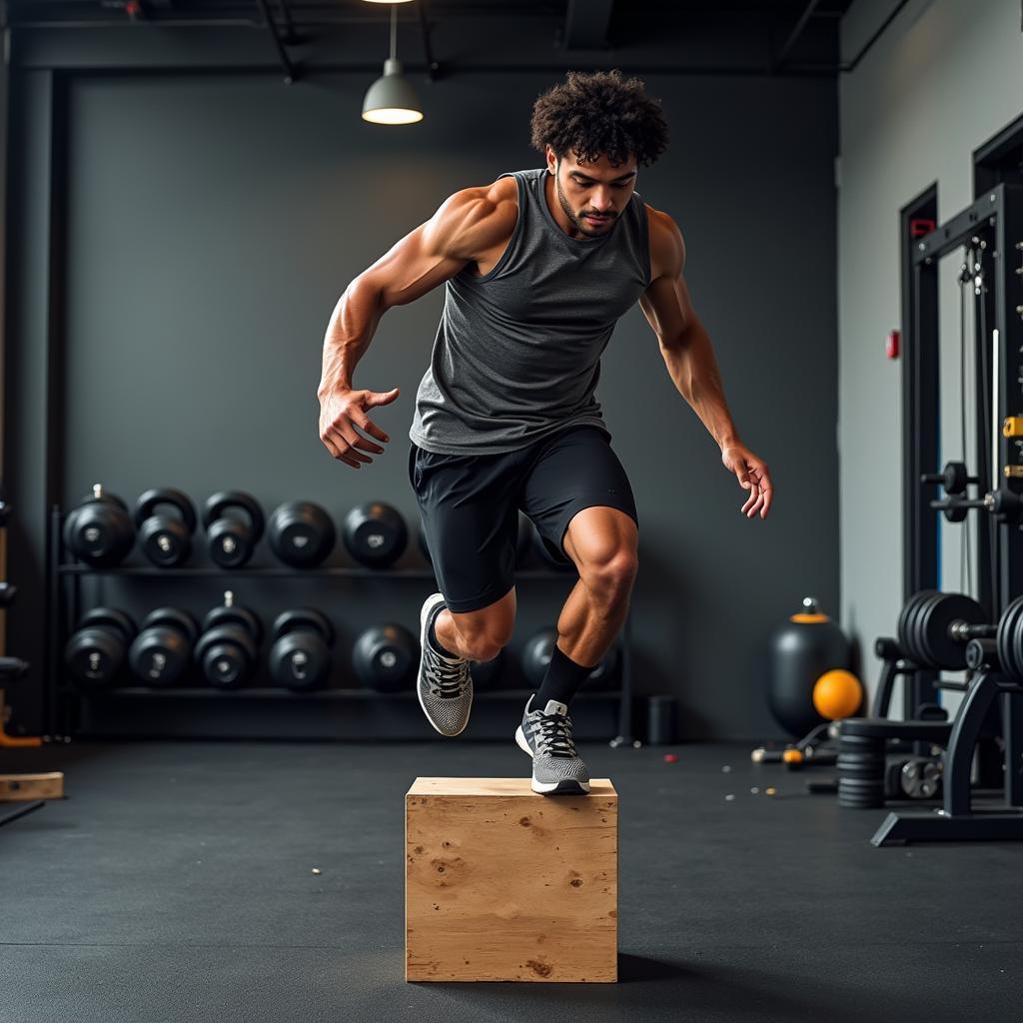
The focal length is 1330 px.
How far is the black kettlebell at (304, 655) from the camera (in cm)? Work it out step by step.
Opposite edges: (300, 608), (300, 692)
True size ≈ 36.8 cm
Size in pixels = 692 - 608 = 84 px
Distance = focal length × true size / size in pixels = 1330 × 36.8 / 84 = 582.7 cm
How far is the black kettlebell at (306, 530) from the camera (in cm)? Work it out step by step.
Opposite edges: (302, 500), (302, 569)
True size ≈ 31.0 cm
Size in pixels = 569 - 500 = 69 px
Distance = focal length × true size / size in pixels = 1330 × 31.0 / 69 = 597.5 cm
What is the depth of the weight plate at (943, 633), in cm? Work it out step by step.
Opposite edges: (952, 593), (952, 671)
True size ≈ 25.3 cm
Size in pixels = 671 - 593 = 78 px
Distance = focal length × true size / size in pixels = 1330 × 25.3 / 78 = 431.4 cm
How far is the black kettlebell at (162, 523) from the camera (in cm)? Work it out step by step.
Opposite edges: (165, 488), (165, 568)
True size ≈ 36.0 cm
Size in pixels = 568 - 488 = 80 px
Distance = focal length × true size / size in pixels = 1330 × 36.0 / 80 = 598.5 cm
